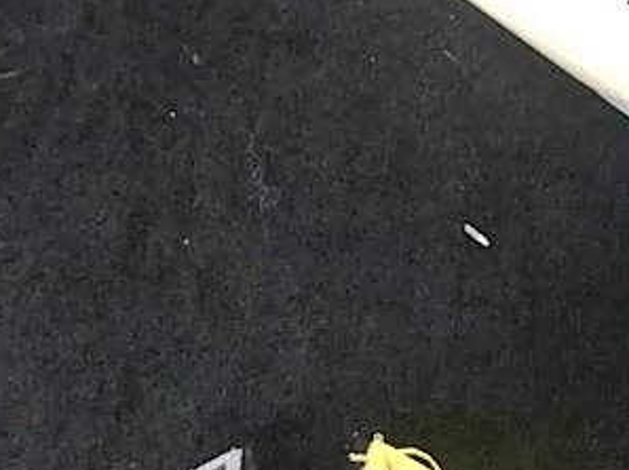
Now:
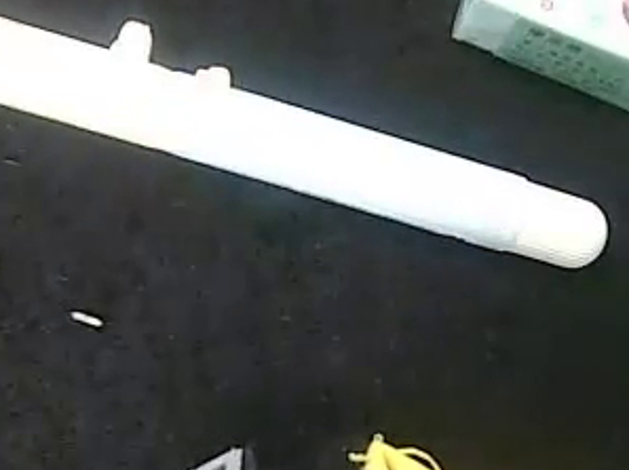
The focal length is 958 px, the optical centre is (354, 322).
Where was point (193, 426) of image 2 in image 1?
[538, 374]
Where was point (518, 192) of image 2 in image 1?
out of view
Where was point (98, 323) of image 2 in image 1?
[483, 243]
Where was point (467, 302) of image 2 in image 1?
out of view
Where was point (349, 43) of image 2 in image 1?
out of view
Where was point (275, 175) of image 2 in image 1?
out of view
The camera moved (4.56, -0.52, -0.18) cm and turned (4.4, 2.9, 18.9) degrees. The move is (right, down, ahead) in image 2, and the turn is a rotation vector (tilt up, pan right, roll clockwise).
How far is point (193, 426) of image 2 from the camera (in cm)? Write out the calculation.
Same point in image 1: (538, 374)
Lens distortion: small
Corrected for the turn = (538, 374) rotated by (-4.4, -2.9, -18.9) degrees = (509, 392)
Shift in x = 509 − 193 = 316 px
Pixels from centre = 509 − 354 = 155 px
Depth = (focal length × move right − pixels from centre × move ahead) / shift = (958 × 4.56 − 155 × (-0.18)) / 316 = (4368.48 − (-27.9)) / 316 = 4396.38 / 316 = 13.9 cm
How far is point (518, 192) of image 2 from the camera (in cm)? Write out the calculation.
Same point in image 1: out of view, so can't triangulate
Depth by eye ≈ 14.6 cm
